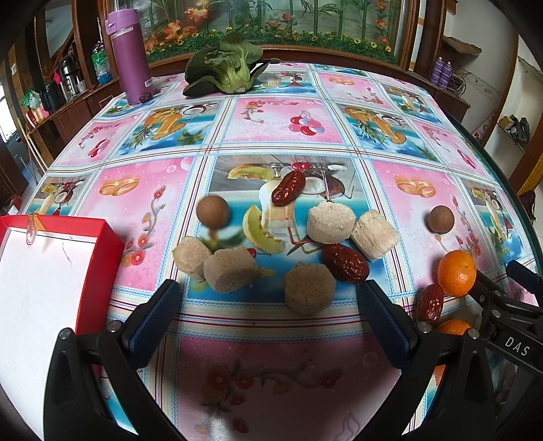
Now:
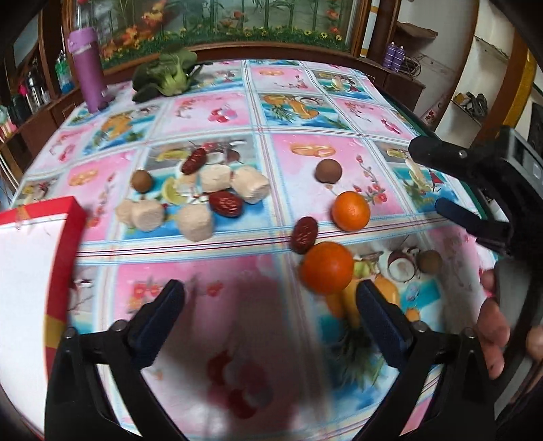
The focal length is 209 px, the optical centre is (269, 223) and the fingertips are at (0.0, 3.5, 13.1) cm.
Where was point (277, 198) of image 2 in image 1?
[395, 253]
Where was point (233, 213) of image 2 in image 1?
[359, 279]
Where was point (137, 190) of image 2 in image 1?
[205, 223]
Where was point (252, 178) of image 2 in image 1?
[384, 232]
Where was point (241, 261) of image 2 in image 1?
[364, 342]
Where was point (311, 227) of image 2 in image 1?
[439, 298]
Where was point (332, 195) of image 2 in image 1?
[443, 250]
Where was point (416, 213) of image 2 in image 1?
[499, 267]
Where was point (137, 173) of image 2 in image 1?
[207, 199]
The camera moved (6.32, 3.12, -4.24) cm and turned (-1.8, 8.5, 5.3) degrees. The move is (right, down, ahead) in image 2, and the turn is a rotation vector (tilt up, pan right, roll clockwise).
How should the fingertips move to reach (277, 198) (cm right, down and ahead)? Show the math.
Same point in image 1: (395, 253)
Lens distortion: too large to triangulate
Depth ≈ 18.0 cm
Right of the camera = (x - centre x) * depth / focal length = (277 - 269) * 18.0 / 209 = 0.7 cm
Down from the camera = (y - centre y) * depth / focal length = (198 - 223) * 18.0 / 209 = -2.2 cm
Offset = (right, down, depth) - fingertips = (0.7, -2.2, 18.0) - (0.0, 3.5, 13.1) = (0.7, -5.7, 4.9) cm
Would the fingertips close on that exact spot? no
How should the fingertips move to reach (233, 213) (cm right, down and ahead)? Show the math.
Same point in image 1: (359, 279)
Lens distortion: small
Corrected for the turn = (359, 279) rotated by (1.8, -8.5, -5.3) degrees = (328, 263)
Parallax in x = 328 - 233 = 95 px
Pixels from centre = 328 - 269 = 59 px
Depth = (focal length * move right - pixels from centre * move ahead) / parallax = (209 * 6.32 - 59 * (-4.24)) / 95 = (1320.88 - (-250.16)) / 95 = 1571.04 / 95 = 16.5 cm
Right of the camera = (x - centre x) * depth / focal length = (233 - 269) * 16.5 / 209 = -2.8 cm
Down from the camera = (y - centre y) * depth / focal length = (213 - 223) * 16.5 / 209 = -0.8 cm
Offset = (right, down, depth) - fingertips = (-2.8, -0.8, 16.5) - (0.0, 3.5, 13.1) = (-2.8, -4.3, 3.4) cm
Would the fingertips close on that exact spot? no
